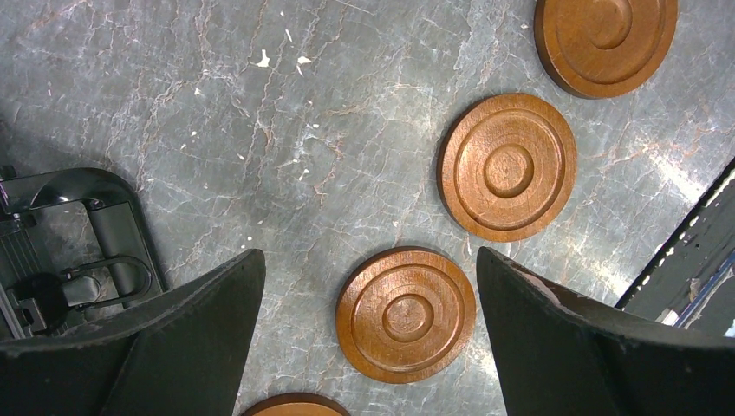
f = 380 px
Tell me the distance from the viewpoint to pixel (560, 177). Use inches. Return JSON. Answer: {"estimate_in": 11.2}
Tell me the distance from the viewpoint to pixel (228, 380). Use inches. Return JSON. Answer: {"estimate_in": 4.4}
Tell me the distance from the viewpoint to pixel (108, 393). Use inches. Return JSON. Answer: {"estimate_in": 2.4}
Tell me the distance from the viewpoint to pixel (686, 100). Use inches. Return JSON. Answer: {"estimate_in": 11.9}
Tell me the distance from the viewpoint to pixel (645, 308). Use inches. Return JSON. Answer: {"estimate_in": 13.3}
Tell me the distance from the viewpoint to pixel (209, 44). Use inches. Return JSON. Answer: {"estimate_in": 9.1}
